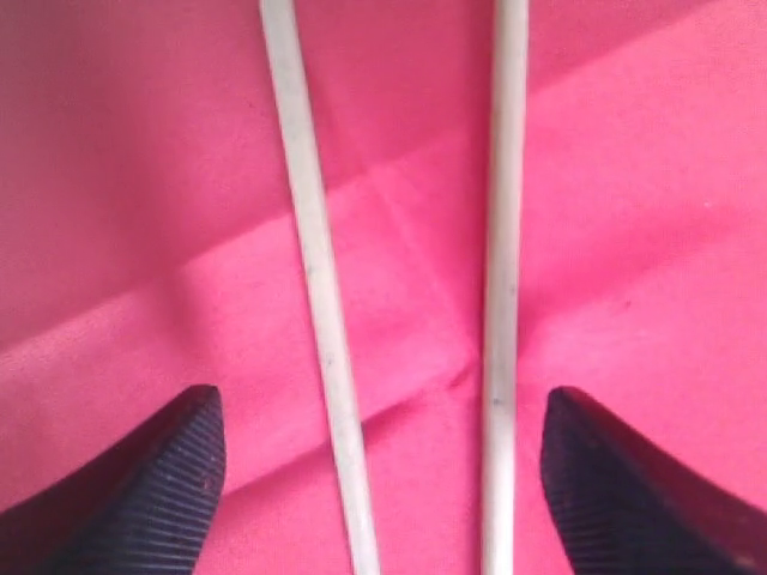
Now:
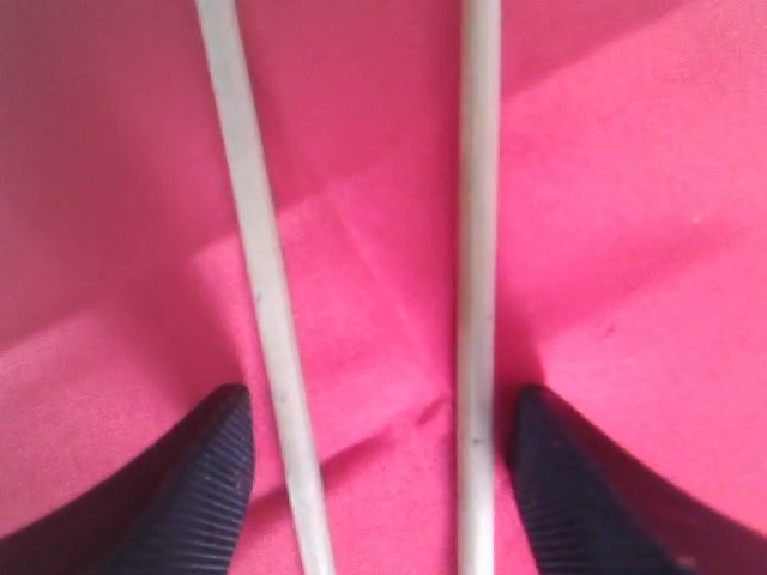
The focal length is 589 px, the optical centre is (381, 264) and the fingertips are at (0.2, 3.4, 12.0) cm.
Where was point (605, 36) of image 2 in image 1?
[625, 36]
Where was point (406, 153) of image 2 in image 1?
[443, 140]
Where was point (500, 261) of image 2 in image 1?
[524, 241]
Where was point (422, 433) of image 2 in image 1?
[453, 396]
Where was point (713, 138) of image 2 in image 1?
[724, 131]
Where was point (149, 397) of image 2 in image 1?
[196, 365]
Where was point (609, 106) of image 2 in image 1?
[628, 100]
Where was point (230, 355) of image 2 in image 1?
[280, 322]
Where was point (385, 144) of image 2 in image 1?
[424, 131]
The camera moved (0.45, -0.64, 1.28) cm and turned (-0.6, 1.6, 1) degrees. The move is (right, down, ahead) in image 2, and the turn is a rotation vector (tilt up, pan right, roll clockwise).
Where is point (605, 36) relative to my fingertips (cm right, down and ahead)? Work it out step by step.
Same point in image 1: (625, 36)
Lens distortion: small
With the camera's turn undone = (625, 36) rotated by (0.6, -1.6, -1) degrees = (603, 27)
Shift in y = 27 - 36 = -9 px, too small to triangulate
Depth: about 11.0 cm
Right of the camera = (x - centre x) * depth / focal length = (605 - 381) * 11.0 / 589 = 4.2 cm
Down from the camera = (y - centre y) * depth / focal length = (36 - 264) * 11.0 / 589 = -4.3 cm
From the fingertips = (right, down, depth) - fingertips = (4.2, -4.3, 11.0) - (0.2, 3.4, 12.0) = (4.0, -7.7, -1.0) cm
Between the fingers? no
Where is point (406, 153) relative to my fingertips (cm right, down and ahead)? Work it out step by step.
Same point in image 1: (443, 140)
Lens distortion: small
With the camera's turn undone = (443, 140) rotated by (0.6, -1.6, -1) degrees = (424, 133)
Shift in y = 133 - 153 = -20 px
Pixels from centre = 133 - 264 = -131 px
Depth = (focal length * move down - pixels from centre * move ahead) / shift = (589 * (-0.64) - (-131) * 1.28) / (-20) = (-376.96 - (-167.68)) / (-20) = -209.28 / (-20) = 10.5 cm
Right of the camera = (x - centre x) * depth / focal length = (406 - 381) * 10.5 / 589 = 0.4 cm
Down from the camera = (y - centre y) * depth / focal length = (153 - 264) * 10.5 / 589 = -2.0 cm
From the fingertips = (right, down, depth) - fingertips = (0.4, -2.0, 10.5) - (0.2, 3.4, 12.0) = (0.2, -5.4, -1.5) cm
Between the fingers? no
